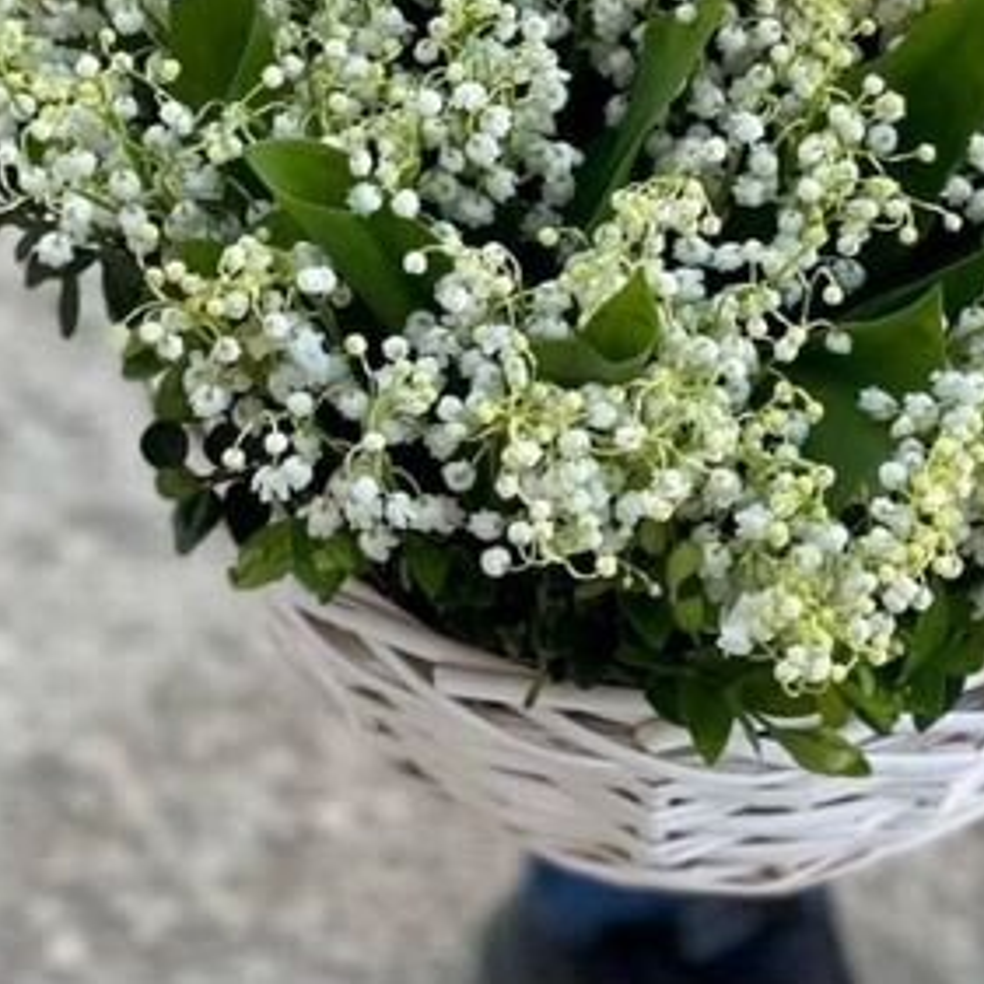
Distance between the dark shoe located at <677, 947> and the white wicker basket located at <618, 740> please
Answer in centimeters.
approximately 41.5 cm
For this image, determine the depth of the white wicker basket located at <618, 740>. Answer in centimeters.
approximately 126.9 cm
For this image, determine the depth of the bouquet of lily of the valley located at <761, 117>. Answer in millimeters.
approximately 1241 mm
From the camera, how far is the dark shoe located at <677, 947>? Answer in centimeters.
approximately 166.4 cm
